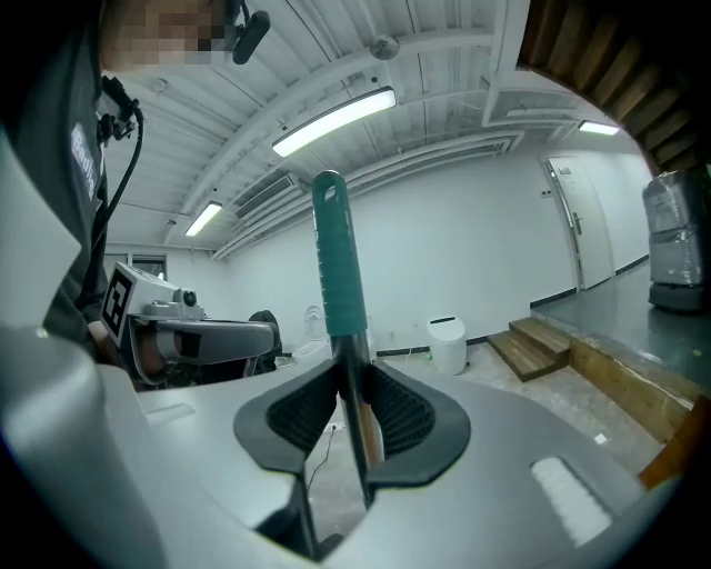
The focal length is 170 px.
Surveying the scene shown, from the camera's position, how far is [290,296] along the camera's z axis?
9.291 feet

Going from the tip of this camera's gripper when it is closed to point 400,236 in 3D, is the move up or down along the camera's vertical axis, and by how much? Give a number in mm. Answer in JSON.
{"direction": "up", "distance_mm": 576}

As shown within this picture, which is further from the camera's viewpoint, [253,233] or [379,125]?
[253,233]

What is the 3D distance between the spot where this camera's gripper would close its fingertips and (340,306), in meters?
0.039

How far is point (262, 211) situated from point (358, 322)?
9.544ft

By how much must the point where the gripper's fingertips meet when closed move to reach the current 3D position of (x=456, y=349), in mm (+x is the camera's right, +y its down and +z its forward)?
(948, 650, 1264)

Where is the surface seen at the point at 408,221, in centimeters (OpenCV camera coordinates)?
(69.4, -71.5, 213.2)

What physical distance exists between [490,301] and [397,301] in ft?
4.005

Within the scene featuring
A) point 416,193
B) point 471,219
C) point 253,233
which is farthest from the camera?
point 253,233

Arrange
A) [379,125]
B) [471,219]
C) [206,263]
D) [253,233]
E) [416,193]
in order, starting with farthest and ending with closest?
[206,263], [253,233], [416,193], [471,219], [379,125]

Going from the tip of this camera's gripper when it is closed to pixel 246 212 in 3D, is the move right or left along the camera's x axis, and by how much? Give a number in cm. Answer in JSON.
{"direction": "left", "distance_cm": 175.0}

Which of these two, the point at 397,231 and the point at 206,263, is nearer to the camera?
the point at 397,231

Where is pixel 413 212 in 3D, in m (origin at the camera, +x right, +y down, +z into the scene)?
(0.769, -0.835, 2.104)

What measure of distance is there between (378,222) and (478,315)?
181.4 centimetres

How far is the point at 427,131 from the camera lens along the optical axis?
165.3 centimetres

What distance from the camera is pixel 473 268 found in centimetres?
184.9

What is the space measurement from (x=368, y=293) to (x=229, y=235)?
10.063 feet

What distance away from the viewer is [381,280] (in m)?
2.268

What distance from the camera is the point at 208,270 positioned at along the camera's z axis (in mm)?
3133

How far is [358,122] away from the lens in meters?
1.452

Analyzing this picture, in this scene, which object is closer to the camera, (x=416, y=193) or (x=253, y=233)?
(x=416, y=193)

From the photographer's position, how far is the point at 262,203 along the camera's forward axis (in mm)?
2193

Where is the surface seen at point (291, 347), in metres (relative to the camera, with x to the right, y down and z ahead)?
(-1.211, 1.351, 2.880)

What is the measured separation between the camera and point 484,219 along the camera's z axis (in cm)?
177.5

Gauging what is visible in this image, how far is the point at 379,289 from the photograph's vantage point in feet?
7.480

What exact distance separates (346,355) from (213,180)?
267.3 centimetres

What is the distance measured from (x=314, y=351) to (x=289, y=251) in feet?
5.785
